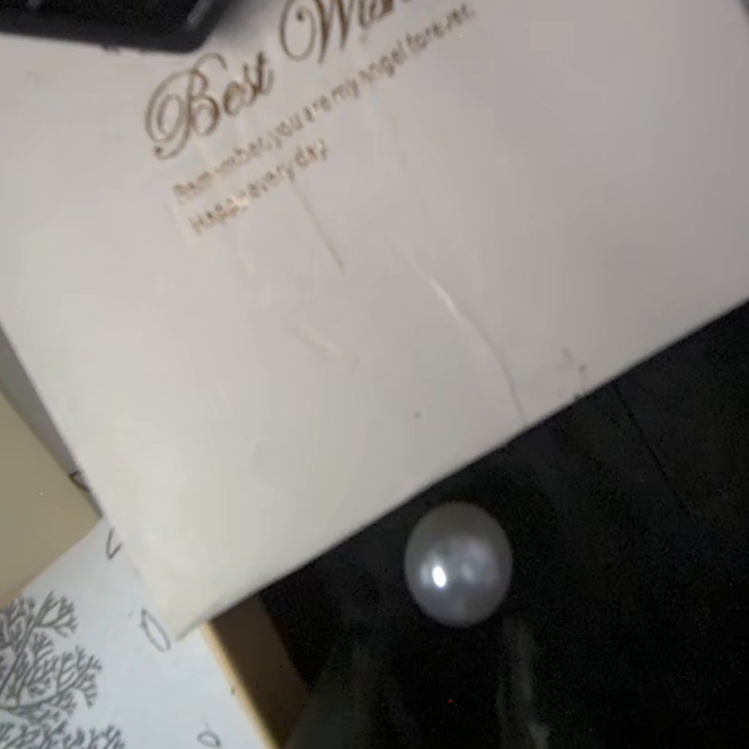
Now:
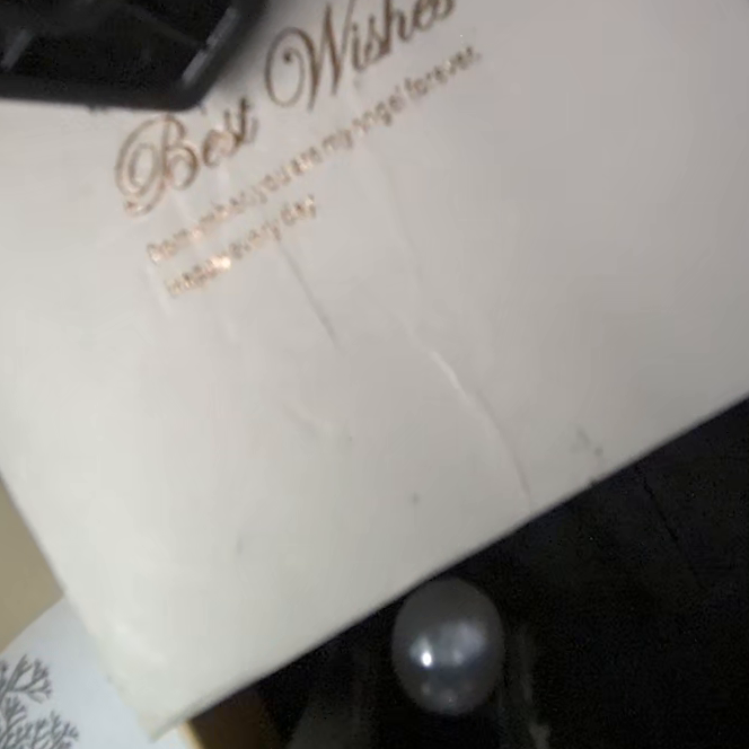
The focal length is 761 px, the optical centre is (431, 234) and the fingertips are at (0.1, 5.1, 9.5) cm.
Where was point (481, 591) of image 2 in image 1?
[488, 513]
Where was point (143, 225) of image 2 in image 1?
[170, 167]
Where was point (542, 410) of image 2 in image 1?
[530, 332]
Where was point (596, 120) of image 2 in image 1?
[578, 70]
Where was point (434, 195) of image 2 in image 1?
[433, 139]
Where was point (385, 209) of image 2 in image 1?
[388, 151]
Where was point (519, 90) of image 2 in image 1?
[511, 43]
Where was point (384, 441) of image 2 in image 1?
[388, 362]
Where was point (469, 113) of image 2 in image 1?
[465, 64]
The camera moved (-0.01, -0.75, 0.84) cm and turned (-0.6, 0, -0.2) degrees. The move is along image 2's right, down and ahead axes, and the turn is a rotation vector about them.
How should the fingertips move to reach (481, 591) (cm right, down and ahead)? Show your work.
In image 1: (488, 513)
Lens distortion: small
With the camera's turn undone = (488, 513) rotated by (0.6, 0, 0.2) degrees = (487, 504)
Shift in y = 504 - 591 = -87 px
Pixels from centre = 504 - 234 = 270 px
Depth = (focal length · move down - pixels from centre · move ahead) / shift = (761 · (-0.75) - 270 · 0.84) / (-87) = (-570.75 - 226.8) / (-87) = -797.55 / (-87) = 9.2 cm
Right of the camera ≈ 0.6 cm
Down from the camera ≈ 4.0 cm
From the fingertips = (right, down, depth) - fingertips = (0.6, 4.0, 9.2) - (0.1, 5.1, 9.5) = (0.5, -1.1, -0.3) cm
If I closed now, would that point be between the fingertips? maybe
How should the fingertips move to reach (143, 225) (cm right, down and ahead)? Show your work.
In image 1: (170, 167)
Lens distortion: small
With the camera's turn undone = (170, 167) rotated by (0.6, 0, 0.2) degrees = (170, 158)
Shift in y = 158 - 225 = -67 px
Pixels from centre = 158 - 234 = -76 px
Depth = (focal length · move down - pixels from centre · move ahead) / shift = (761 · (-0.75) - (-76) · 0.84) / (-67) = (-570.75 - (-63.84)) / (-67) = -506.91 / (-67) = 7.6 cm
Right of the camera = (x - centre x) · depth / focal length = (143 - 431) · 7.6 / 761 = -2.9 cm
Down from the camera = (y - centre y) · depth / focal length = (225 - 234) · 7.6 / 761 = -0.1 cm
From the fingertips = (right, down, depth) - fingertips = (-2.9, -0.1, 7.6) - (0.1, 5.1, 9.5) = (-3.0, -5.2, -1.9) cm
If I closed now, would that point be between the fingertips? no
